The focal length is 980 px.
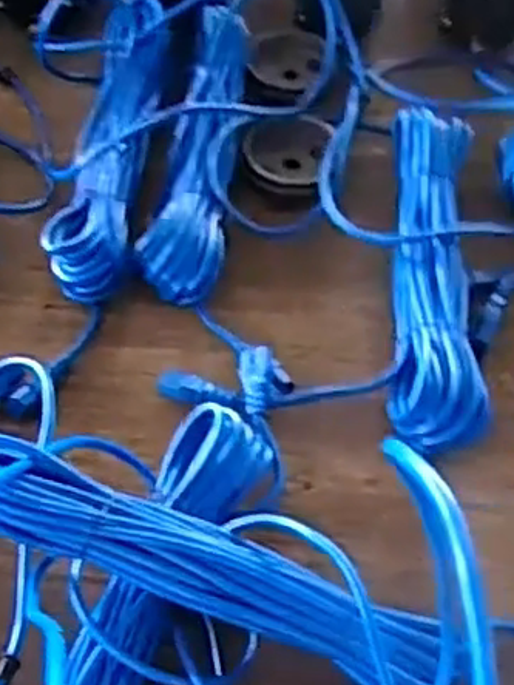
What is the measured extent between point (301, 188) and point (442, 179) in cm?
12.9

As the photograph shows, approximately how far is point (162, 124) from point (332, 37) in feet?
0.66

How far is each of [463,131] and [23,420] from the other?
474 millimetres

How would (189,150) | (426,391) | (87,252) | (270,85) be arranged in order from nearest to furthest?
(426,391), (87,252), (189,150), (270,85)

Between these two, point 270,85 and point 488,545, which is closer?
point 488,545

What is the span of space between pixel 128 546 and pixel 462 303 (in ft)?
1.17

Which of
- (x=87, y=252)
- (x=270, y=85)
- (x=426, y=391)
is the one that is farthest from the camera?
(x=270, y=85)

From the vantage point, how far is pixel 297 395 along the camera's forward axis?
769 millimetres

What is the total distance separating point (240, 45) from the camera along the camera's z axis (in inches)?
39.24

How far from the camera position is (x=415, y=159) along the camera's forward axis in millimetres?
909

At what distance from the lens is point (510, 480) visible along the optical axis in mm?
788

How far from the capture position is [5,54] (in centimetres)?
112.3

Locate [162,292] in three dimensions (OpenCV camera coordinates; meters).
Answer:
(-0.080, -0.041, 0.827)

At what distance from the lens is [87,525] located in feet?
1.98

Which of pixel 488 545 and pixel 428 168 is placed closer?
pixel 488 545

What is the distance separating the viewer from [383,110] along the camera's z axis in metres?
0.99

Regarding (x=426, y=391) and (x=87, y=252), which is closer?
(x=426, y=391)

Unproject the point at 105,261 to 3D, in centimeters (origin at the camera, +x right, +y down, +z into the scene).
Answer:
(-12.7, -6.7, 82.4)

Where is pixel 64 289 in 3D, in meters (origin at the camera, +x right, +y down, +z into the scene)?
(-0.164, -0.045, 0.828)

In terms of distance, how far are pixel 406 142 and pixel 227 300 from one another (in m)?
0.22

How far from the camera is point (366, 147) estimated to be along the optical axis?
98.2 centimetres

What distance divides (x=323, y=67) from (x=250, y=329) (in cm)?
30.9

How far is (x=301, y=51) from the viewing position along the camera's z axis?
1057 mm
